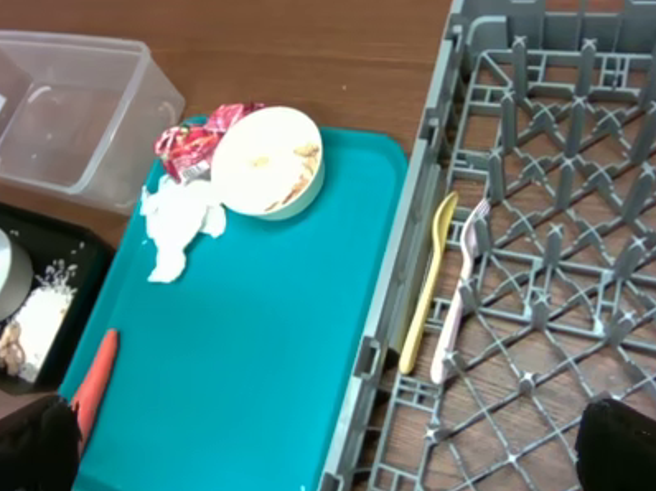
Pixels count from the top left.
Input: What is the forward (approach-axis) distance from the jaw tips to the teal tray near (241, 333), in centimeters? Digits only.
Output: 35.9
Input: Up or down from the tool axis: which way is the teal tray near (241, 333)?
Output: down
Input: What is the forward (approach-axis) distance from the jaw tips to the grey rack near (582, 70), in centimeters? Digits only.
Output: 38.2
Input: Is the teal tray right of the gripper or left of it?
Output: left
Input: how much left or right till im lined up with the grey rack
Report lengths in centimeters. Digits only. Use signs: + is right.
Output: 20.8
